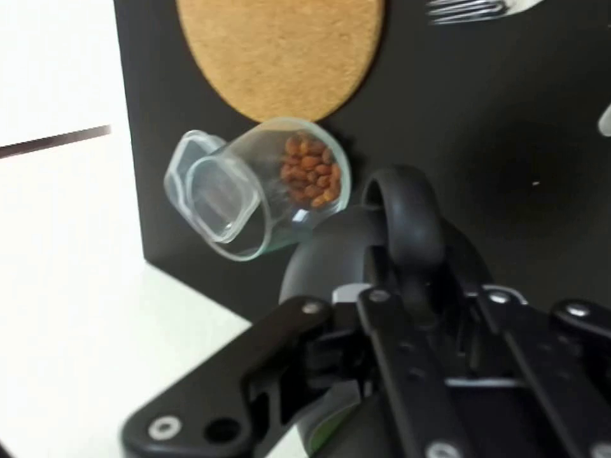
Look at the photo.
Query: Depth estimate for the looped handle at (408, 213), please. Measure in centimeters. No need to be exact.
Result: Close to 15 centimeters.
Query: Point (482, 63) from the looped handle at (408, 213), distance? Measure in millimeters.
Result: Looks like 180 millimeters.
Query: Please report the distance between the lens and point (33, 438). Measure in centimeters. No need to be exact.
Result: 39 centimeters, roughly.
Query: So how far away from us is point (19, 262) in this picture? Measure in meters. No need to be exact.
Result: About 0.59 meters.
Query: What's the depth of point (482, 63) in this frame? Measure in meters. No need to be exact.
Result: 0.28 meters.
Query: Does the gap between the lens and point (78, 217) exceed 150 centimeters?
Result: nope
